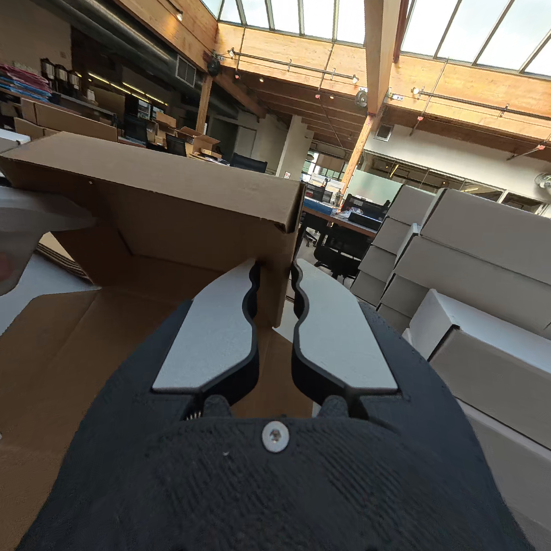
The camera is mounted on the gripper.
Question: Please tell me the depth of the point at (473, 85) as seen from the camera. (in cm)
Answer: 476.2 centimeters

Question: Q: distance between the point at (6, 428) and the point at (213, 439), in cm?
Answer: 19.7 centimeters

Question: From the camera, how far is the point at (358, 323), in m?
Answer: 0.084 meters

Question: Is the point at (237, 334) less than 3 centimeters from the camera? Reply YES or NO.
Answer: NO

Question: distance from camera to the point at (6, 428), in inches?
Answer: 5.8 inches

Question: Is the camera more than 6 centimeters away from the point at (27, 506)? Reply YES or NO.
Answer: YES

